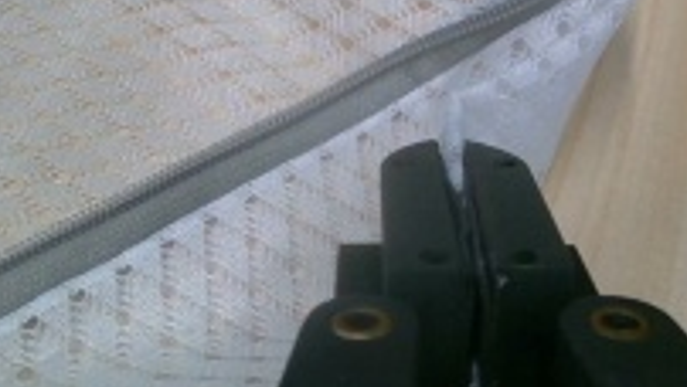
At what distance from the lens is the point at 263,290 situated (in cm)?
12.3

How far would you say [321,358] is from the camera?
0.219ft

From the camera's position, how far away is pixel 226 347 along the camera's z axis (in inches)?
4.77

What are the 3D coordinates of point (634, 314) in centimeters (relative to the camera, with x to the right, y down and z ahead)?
(2.8, 1.2, 7.1)

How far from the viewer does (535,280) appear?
2.95 inches

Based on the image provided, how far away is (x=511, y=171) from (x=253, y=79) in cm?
9.6

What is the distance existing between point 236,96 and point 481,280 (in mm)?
110

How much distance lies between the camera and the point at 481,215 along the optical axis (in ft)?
0.28

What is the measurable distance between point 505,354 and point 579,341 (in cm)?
1.1

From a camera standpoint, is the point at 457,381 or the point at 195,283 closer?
the point at 457,381

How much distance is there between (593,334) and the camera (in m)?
0.07

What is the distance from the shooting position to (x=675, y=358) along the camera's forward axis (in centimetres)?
6.4

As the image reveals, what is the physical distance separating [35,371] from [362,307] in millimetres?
68

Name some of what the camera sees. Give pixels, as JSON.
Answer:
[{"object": "mesh", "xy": [83, 8]}]

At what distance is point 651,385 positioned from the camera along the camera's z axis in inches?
2.40

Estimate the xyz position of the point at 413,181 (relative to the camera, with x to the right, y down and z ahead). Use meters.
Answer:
(0.009, -0.002, 0.095)
